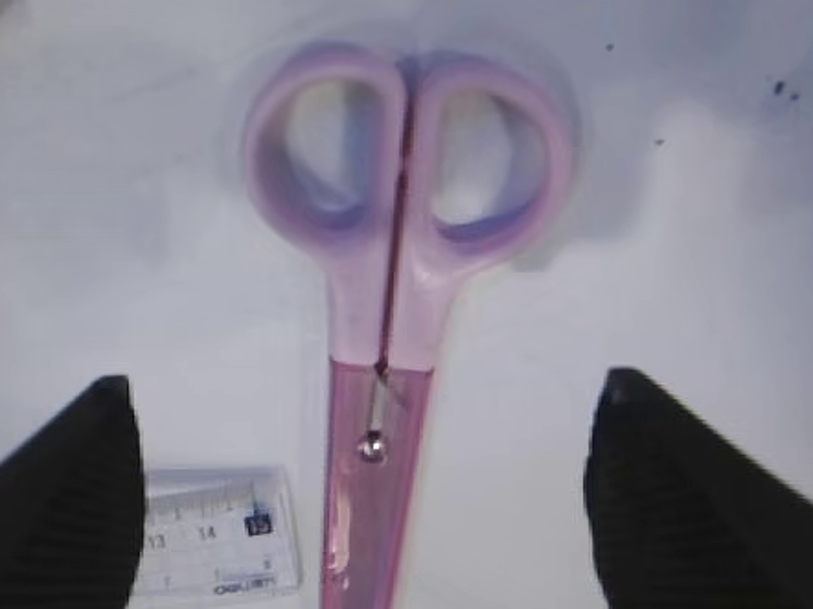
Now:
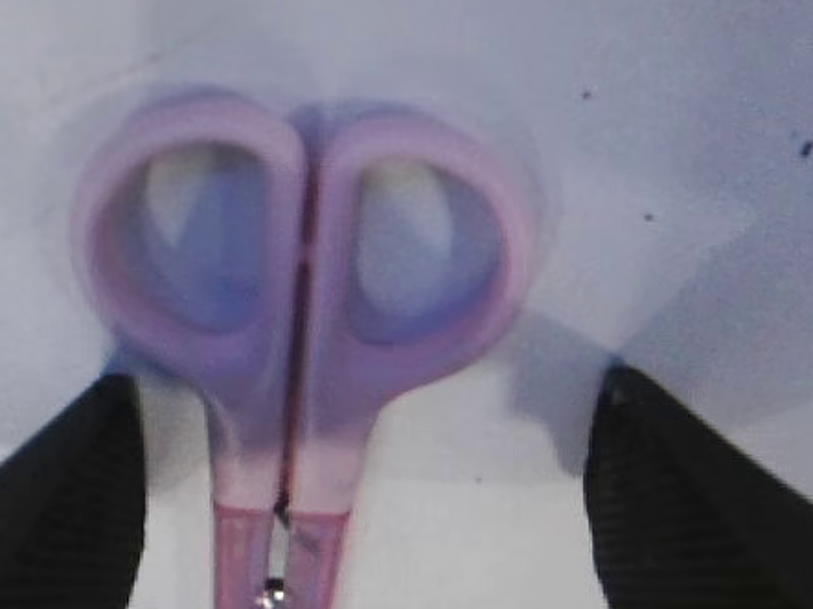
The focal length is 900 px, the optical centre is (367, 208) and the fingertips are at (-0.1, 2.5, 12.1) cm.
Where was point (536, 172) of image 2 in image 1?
[575, 106]
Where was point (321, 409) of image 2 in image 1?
[413, 282]
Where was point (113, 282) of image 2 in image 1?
[266, 187]
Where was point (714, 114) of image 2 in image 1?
[705, 61]
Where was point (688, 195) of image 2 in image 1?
[688, 124]
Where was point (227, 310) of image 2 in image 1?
[345, 210]
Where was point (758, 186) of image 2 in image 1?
[743, 117]
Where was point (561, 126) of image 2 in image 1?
[591, 71]
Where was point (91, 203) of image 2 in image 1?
[255, 128]
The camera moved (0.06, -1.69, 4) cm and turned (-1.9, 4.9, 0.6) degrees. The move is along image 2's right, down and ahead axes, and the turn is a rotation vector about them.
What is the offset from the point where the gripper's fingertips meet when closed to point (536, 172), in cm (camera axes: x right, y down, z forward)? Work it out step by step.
Same point in image 1: (575, 106)
Lens distortion: small
With the camera's turn undone = (575, 106) rotated by (1.9, -4.9, -0.6) degrees = (495, 76)
Shift in y = 76 - 172 = -96 px
Pixels from centre = 76 - 208 = -132 px
Depth = (focal length · move down - pixels from centre · move ahead) / shift = (900 · (-1.69) - (-132) · 4) / (-96) = (-1521 - (-528)) / (-96) = -993 / (-96) = 10.3 cm
Right of the camera = (x - centre x) · depth / focal length = (536 - 367) · 10.3 / 900 = 1.9 cm
Down from the camera = (y - centre y) · depth / focal length = (172 - 208) · 10.3 / 900 = -0.4 cm
From the fingertips = (right, down, depth) - fingertips = (1.9, -0.4, 10.3) - (-0.1, 2.5, 12.1) = (2.0, -2.9, -1.8) cm
Between the fingers? no
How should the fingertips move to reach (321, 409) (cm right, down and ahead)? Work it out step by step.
Same point in image 1: (413, 282)
Lens distortion: small
With the camera's turn undone = (413, 282) rotated by (1.9, -4.9, -0.6) degrees = (337, 252)
Shift in y = 252 - 409 = -157 px
Pixels from centre = 252 - 208 = 44 px
Depth = (focal length · move down - pixels from centre · move ahead) / shift = (900 · (-1.69) - 44 · 4) / (-157) = (-1521 - 176) / (-157) = -1697 / (-157) = 10.8 cm
Right of the camera = (x - centre x) · depth / focal length = (321 - 367) · 10.8 / 900 = -0.6 cm
Down from the camera = (y - centre y) · depth / focal length = (409 - 208) · 10.8 / 900 = 2.4 cm
From the fingertips = (right, down, depth) - fingertips = (-0.6, 2.4, 10.8) - (-0.1, 2.5, 12.1) = (-0.5, -0.1, -1.3) cm
Between the fingers? yes
